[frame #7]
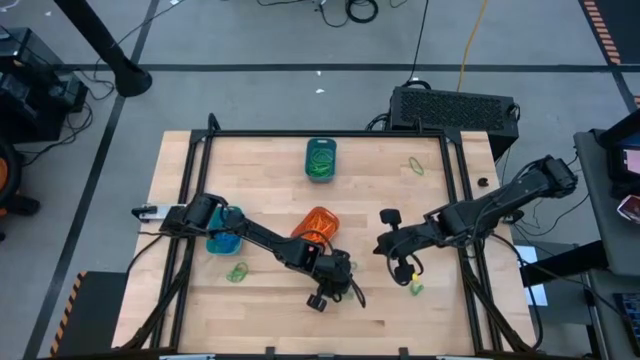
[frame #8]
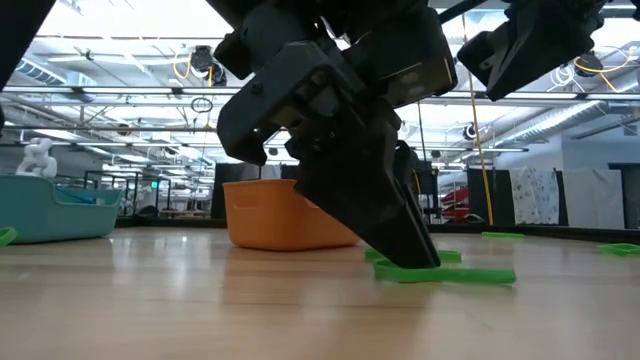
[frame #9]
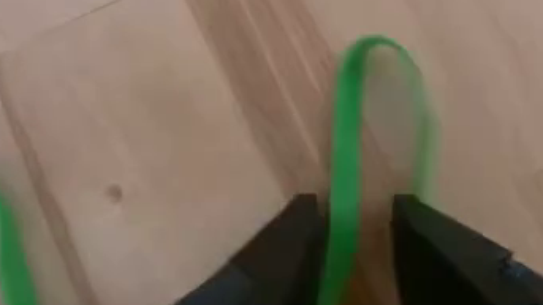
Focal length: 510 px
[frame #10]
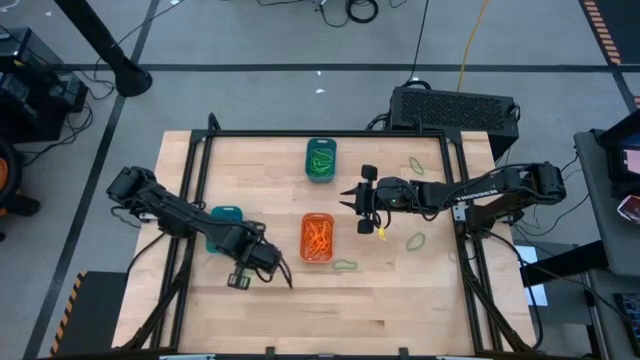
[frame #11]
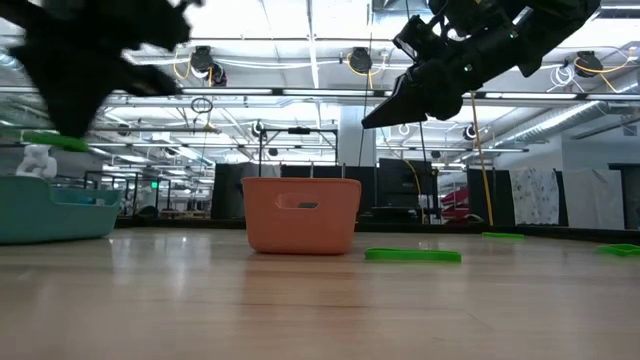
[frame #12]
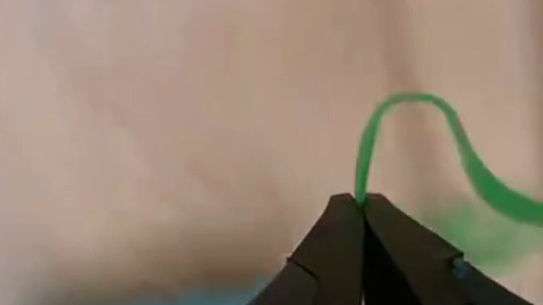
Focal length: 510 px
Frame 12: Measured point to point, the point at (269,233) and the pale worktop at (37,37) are one hundred eight millimetres apart.
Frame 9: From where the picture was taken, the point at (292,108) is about one hundred fourteen millimetres away.
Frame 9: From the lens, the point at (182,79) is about one hundred sixteen millimetres away.
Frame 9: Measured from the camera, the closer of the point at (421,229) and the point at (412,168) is the point at (421,229).
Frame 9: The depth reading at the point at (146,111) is one hundred fifteen millimetres.
